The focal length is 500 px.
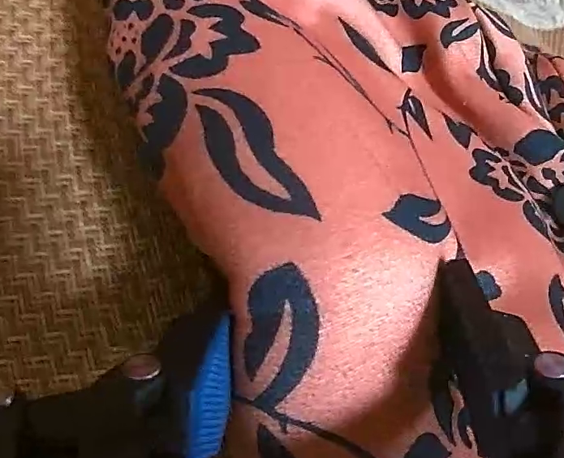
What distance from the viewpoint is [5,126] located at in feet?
0.555

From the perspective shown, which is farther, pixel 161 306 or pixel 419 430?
pixel 161 306

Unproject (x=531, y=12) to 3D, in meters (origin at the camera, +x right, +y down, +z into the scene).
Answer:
(0.329, -0.280, 0.554)

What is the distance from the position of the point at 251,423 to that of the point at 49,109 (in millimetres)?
146

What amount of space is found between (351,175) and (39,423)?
0.086m

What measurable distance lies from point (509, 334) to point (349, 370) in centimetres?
3.4

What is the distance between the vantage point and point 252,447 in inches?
4.07

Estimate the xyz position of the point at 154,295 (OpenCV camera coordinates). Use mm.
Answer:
(-46, 25, 176)

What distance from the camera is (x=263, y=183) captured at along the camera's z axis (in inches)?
4.36

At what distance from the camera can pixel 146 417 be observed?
0.253ft

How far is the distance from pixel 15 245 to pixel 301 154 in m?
0.111

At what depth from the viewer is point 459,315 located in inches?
3.88

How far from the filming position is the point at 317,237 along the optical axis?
0.107 metres

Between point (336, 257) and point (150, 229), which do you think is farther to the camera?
point (150, 229)

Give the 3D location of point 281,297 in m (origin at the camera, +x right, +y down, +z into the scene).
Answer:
(0.000, 0.014, 0.103)

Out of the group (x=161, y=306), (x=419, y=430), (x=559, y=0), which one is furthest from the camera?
(x=559, y=0)

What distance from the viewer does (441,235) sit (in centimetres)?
11.9

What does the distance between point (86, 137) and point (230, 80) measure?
3.59 inches

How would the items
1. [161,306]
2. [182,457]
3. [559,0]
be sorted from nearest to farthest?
[182,457]
[161,306]
[559,0]

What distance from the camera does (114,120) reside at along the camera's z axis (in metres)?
0.194

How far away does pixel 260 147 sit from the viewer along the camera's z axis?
114mm

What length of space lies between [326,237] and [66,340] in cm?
10.3

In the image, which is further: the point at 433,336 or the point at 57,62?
the point at 57,62
